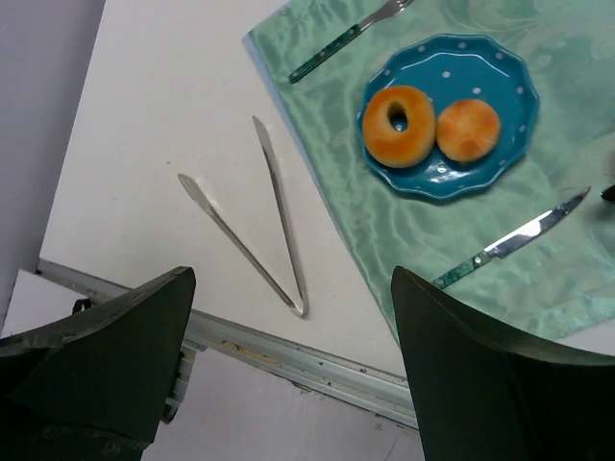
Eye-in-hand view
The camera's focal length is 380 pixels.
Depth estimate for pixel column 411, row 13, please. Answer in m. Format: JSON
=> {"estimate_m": 0.472}
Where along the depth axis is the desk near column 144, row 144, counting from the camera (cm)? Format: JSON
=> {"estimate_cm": 62.1}
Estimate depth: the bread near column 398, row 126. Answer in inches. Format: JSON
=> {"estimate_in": 16.8}
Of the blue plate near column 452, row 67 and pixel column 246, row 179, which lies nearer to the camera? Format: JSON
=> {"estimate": "blue plate near column 452, row 67"}
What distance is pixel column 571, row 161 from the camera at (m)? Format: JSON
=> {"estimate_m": 0.388}
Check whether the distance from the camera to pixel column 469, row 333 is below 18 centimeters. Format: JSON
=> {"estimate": true}
